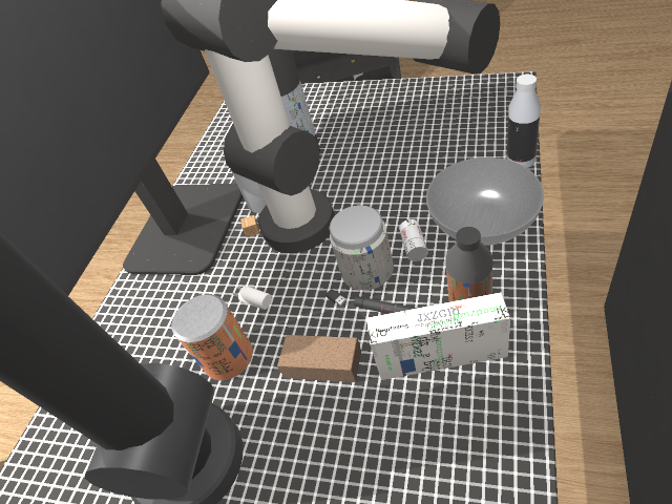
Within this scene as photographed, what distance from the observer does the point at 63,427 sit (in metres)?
0.75

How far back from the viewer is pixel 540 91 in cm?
243.7

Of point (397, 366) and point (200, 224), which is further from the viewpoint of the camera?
point (200, 224)

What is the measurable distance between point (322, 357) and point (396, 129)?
1.770 feet

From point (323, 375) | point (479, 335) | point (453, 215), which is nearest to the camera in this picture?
point (479, 335)

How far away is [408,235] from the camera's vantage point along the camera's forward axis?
0.80 meters

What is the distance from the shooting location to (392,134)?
1.03m

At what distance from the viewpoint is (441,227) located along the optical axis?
0.78 meters

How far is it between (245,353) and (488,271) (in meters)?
0.35

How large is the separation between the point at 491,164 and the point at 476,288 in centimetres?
27.7

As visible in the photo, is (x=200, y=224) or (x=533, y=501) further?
(x=200, y=224)

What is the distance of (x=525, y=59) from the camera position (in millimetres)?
2642

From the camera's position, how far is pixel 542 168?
209.7cm

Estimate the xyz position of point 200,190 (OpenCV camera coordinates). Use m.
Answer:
(-0.261, -0.119, 1.024)

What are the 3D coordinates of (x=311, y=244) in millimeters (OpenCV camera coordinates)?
(-40, -13, 860)

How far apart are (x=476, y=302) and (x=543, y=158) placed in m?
1.73

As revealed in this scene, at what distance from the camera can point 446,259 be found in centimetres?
66.6
